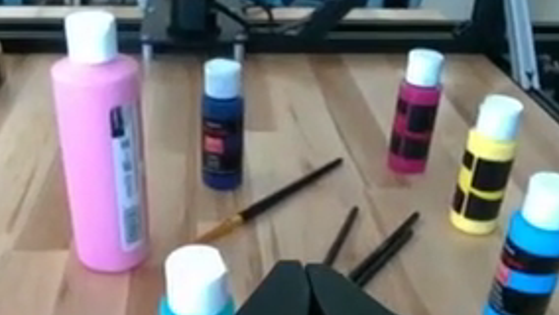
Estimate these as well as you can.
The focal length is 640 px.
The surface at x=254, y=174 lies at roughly 52.7 cm from the camera.
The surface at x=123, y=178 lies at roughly 37.9 cm from the camera.
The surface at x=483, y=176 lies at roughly 44.5 cm from the camera.
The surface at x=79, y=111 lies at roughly 35.4 cm from the camera.
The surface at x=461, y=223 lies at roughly 46.8 cm from the camera.
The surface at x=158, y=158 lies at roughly 54.1 cm from the camera.
